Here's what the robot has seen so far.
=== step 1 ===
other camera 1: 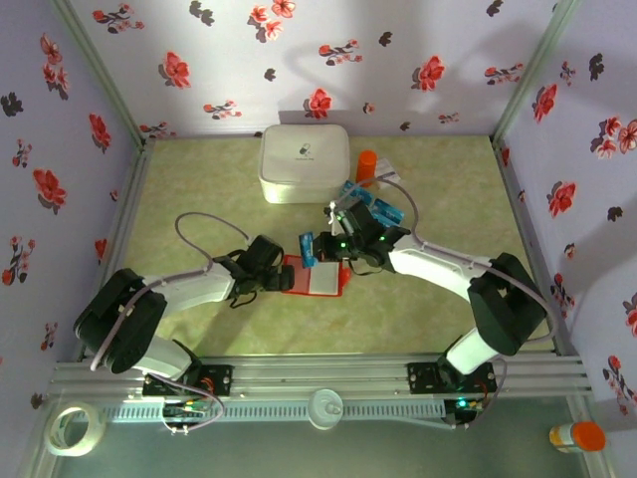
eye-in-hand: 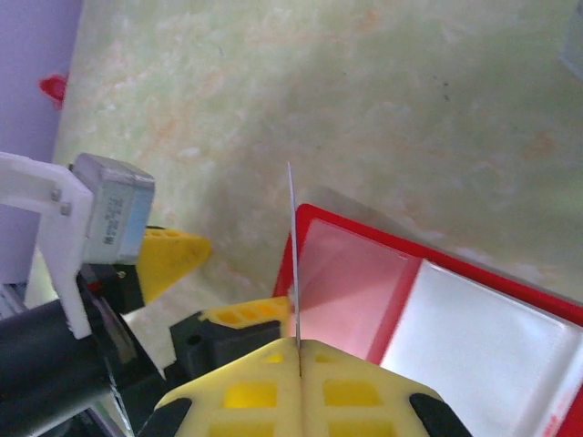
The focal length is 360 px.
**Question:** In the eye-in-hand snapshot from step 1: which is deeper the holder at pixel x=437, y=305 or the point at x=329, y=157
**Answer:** point at x=329, y=157

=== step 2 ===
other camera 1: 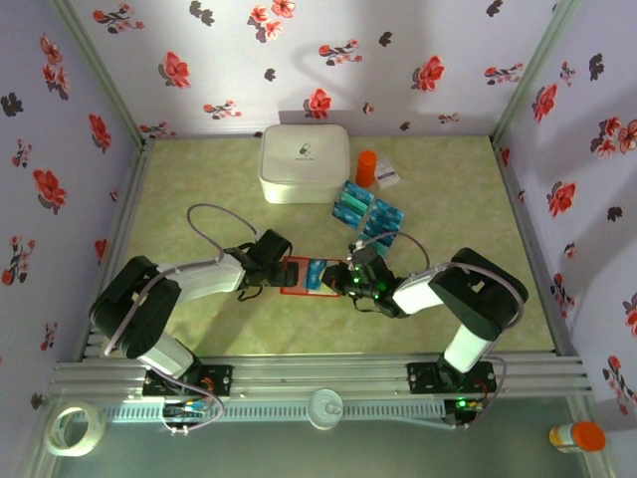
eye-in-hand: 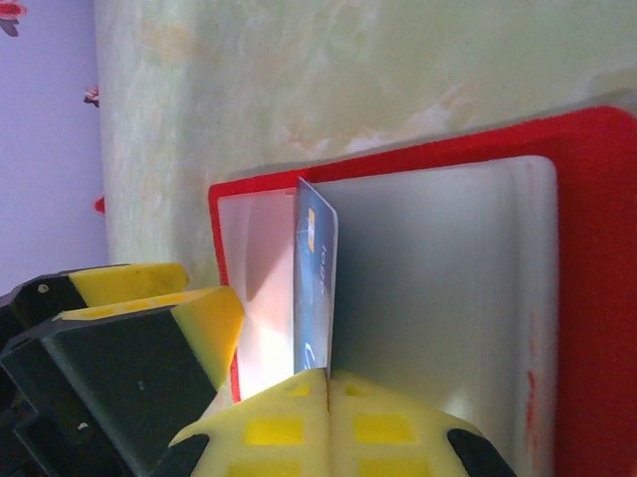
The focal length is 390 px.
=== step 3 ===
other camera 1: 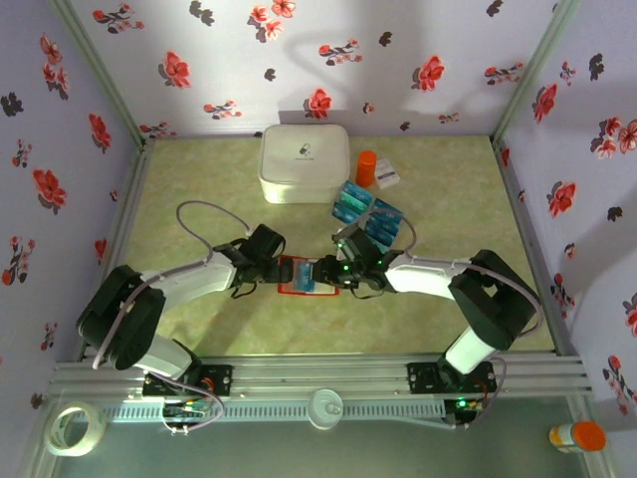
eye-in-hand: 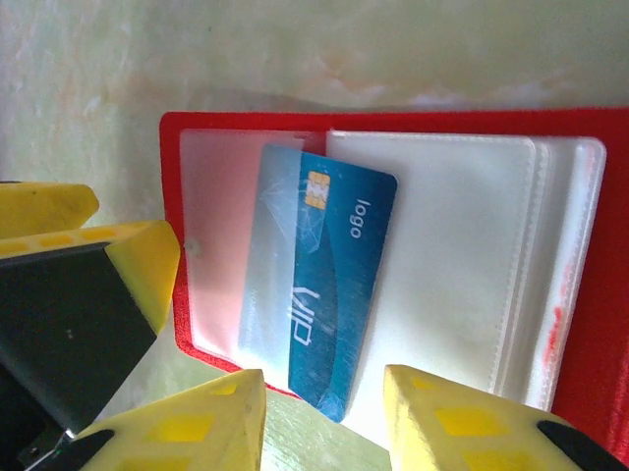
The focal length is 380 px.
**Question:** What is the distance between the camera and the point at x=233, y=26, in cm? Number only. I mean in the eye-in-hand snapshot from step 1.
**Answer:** 28.5

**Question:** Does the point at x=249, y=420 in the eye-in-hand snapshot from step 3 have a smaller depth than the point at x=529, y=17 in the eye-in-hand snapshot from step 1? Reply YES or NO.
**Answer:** YES

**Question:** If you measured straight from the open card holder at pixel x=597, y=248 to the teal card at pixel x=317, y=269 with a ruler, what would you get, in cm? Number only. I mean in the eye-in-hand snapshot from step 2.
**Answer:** 6.7

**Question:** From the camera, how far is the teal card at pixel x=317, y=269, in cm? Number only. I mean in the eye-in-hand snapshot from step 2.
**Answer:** 11.0

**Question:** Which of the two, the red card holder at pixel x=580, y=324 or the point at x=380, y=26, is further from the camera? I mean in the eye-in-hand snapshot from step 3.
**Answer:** point at x=380, y=26

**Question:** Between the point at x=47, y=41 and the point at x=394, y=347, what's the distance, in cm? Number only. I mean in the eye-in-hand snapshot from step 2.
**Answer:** 73.0

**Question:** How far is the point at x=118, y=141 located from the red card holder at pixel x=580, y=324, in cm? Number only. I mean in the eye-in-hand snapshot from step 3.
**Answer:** 24.4

